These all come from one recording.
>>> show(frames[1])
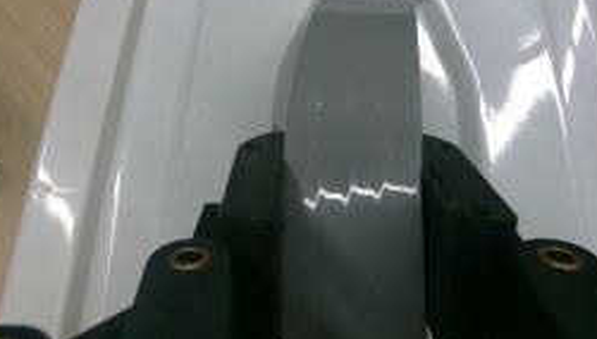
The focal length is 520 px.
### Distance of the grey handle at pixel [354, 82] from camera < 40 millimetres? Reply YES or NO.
NO

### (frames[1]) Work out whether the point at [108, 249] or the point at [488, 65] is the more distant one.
point at [488, 65]

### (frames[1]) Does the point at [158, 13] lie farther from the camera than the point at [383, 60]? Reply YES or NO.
YES

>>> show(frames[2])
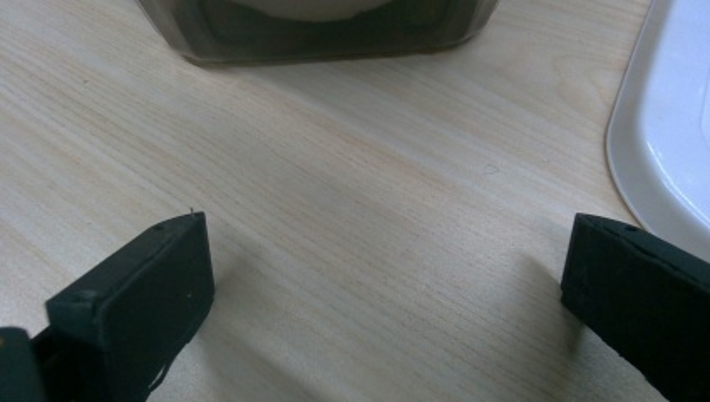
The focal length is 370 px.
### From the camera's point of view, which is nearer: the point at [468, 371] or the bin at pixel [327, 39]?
point at [468, 371]

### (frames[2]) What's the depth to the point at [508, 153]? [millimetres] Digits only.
117

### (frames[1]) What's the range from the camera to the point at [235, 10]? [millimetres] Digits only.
165

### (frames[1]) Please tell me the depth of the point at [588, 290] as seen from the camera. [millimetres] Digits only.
63

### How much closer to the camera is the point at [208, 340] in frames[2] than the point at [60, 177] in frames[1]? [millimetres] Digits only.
35

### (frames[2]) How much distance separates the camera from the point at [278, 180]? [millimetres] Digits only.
113

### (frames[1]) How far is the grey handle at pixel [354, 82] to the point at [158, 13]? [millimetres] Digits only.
98

